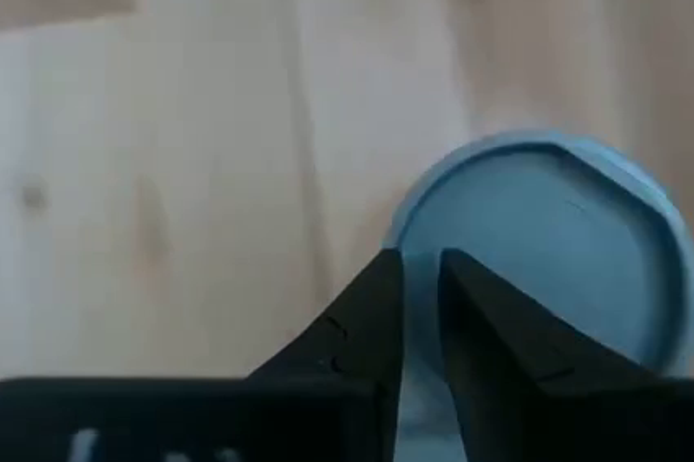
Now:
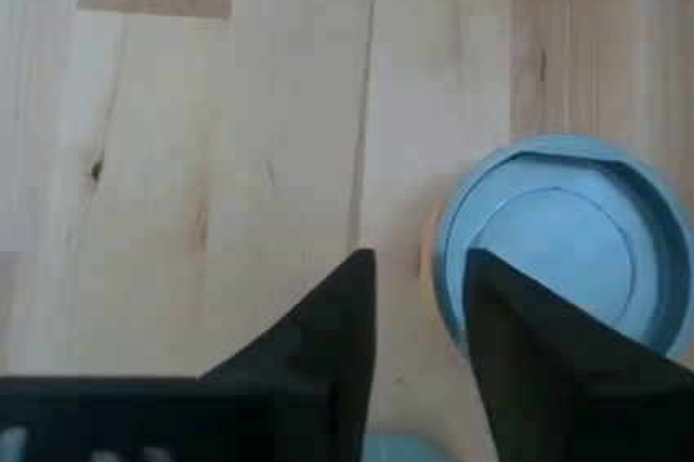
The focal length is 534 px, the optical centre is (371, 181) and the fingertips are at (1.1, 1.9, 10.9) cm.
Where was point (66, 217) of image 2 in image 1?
[14, 254]
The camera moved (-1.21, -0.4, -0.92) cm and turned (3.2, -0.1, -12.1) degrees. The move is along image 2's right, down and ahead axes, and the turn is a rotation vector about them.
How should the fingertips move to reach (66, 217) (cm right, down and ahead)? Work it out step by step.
Match in image 1: (14, 254)
Lens distortion: small
With the camera's turn undone = (14, 254) rotated by (-3.2, 0.1, 12.1) degrees = (3, 207)
Disparity in x = 3 - 66 = -63 px
Pixels from centre = 3 - 371 = -368 px
Depth = (focal length × move right - pixels from centre × move ahead) / disparity = (534 × (-1.21) - (-368) × (-0.92)) / (-63) = (-646.14 - 338.56) / (-63) = -984.7 / (-63) = 15.6 cm
Right of the camera = (x - centre x) × depth / focal length = (66 - 371) × 15.6 / 534 = -8.9 cm
Down from the camera = (y - centre y) × depth / focal length = (217 - 181) × 15.6 / 534 = 1.1 cm
Offset = (right, down, depth) - fingertips = (-8.9, 1.1, 15.6) - (1.1, 1.9, 10.9) = (-10.0, -0.8, 4.7) cm
Between the fingers? no
